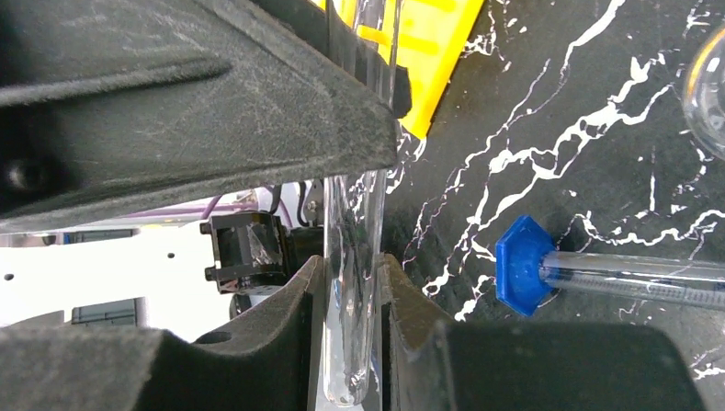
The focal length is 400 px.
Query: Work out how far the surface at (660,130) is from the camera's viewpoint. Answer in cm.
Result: 19.0 centimeters
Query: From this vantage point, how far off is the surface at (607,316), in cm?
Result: 21.2 centimeters
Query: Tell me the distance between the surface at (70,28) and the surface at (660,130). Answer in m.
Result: 0.230 meters
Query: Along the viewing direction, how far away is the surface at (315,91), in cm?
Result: 7.5 centimeters
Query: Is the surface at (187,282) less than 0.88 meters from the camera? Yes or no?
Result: yes
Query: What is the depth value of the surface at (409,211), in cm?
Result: 36.3 centimeters
